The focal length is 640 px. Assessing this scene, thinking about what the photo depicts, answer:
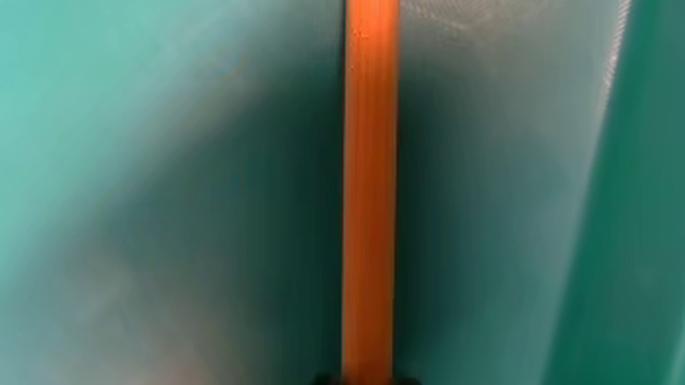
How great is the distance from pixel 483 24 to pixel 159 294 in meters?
0.065

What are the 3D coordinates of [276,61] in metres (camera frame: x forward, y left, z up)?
(0.096, 0.010, 0.020)

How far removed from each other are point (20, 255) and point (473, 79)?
7.7 centimetres

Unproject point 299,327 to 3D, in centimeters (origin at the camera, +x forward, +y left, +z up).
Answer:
(10.2, 0.7, -2.1)

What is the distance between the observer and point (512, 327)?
99 millimetres

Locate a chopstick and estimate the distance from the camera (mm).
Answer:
[369, 104], 91 mm

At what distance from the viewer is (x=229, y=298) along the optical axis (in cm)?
10.2

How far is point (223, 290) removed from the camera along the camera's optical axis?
10.2 centimetres

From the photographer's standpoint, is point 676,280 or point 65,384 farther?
point 65,384

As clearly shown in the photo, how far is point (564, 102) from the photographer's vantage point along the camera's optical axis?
9.3cm

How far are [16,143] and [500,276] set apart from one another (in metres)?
0.078

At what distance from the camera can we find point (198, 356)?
104 mm

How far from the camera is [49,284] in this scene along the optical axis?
0.103 meters

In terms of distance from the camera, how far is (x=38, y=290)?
0.340 feet

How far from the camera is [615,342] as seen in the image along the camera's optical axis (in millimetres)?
91
